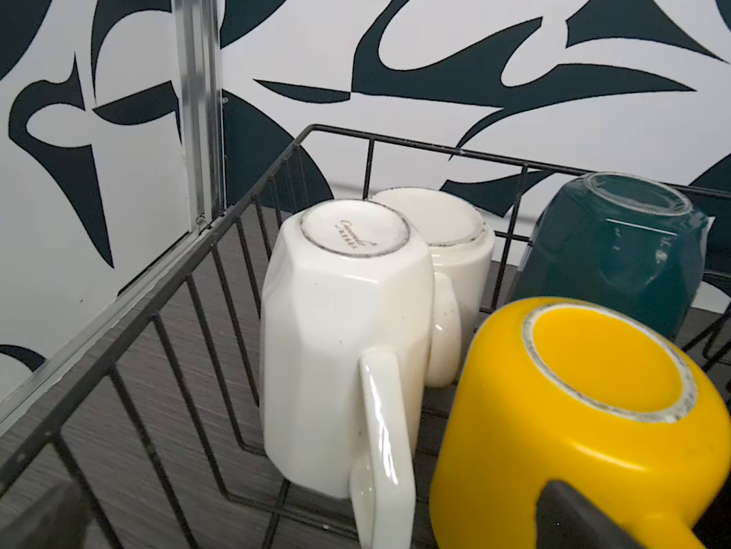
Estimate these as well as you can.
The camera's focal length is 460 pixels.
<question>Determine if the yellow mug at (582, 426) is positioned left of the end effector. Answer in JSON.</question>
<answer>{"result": false}</answer>
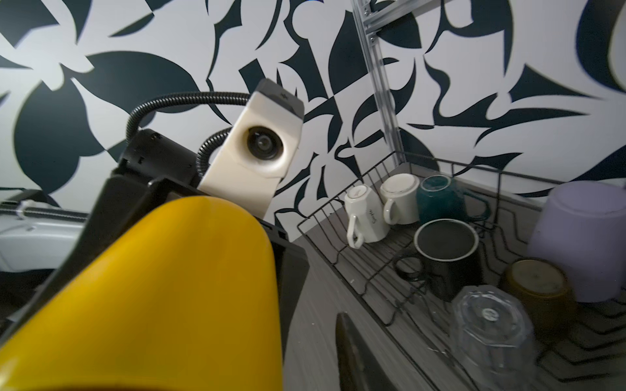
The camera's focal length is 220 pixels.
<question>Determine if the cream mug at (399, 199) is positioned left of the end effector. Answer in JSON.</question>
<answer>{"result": false}</answer>
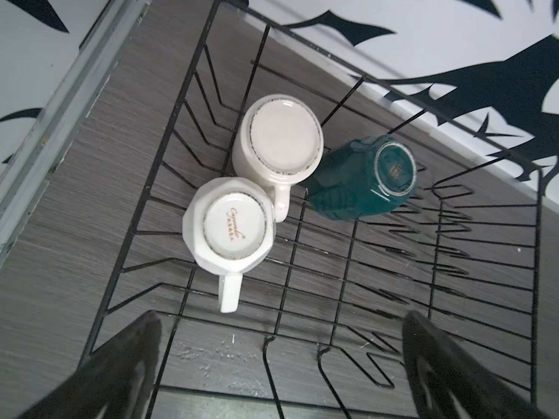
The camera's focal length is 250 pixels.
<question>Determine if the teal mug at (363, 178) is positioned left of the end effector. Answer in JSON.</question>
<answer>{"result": false}</answer>
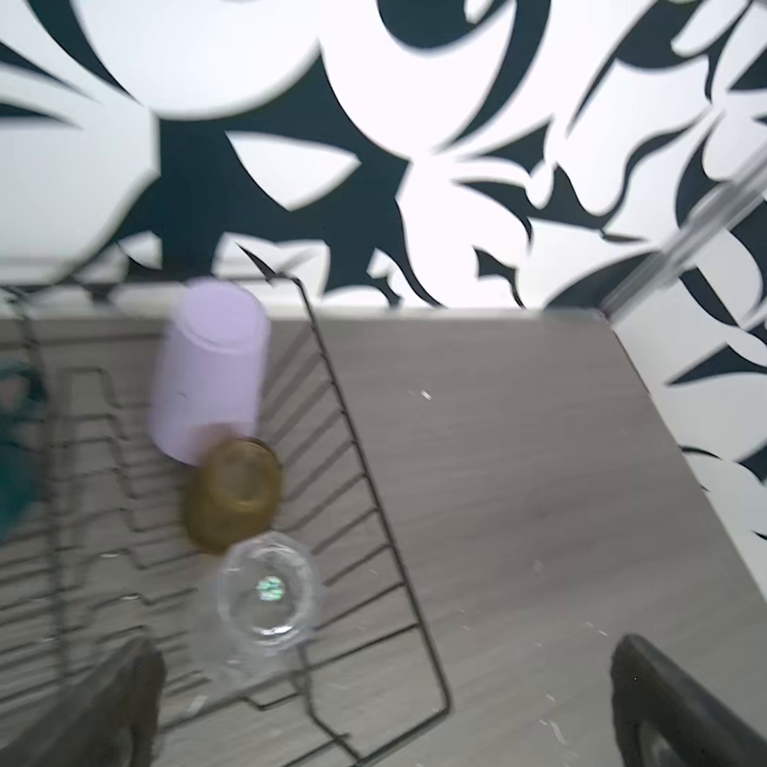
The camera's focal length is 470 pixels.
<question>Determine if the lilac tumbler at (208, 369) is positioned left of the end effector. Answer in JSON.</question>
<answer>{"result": true}</answer>
